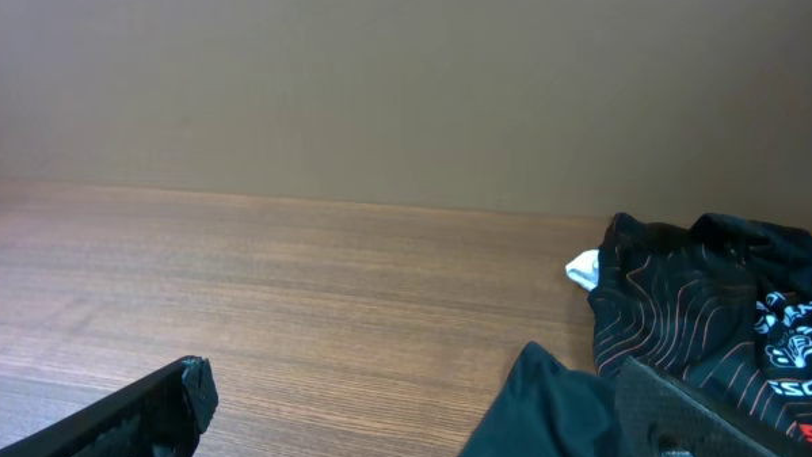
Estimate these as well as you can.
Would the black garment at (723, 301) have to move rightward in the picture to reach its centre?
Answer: no
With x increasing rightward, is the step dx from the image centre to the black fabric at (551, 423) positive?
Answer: yes
